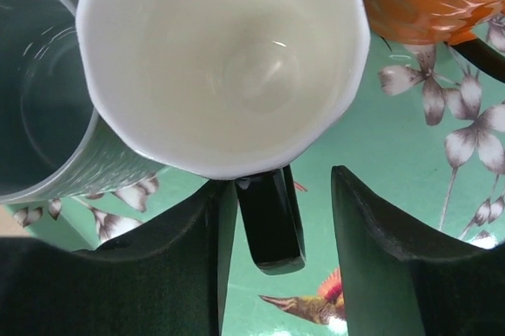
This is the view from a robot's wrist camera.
Suppose the left side of the image were blacked out. Would the grey mug near (17, 145) be hidden?

Yes

Which side edge, left or right, could the grey mug near (17, 145) reach with the shorter sideways trip?

Left

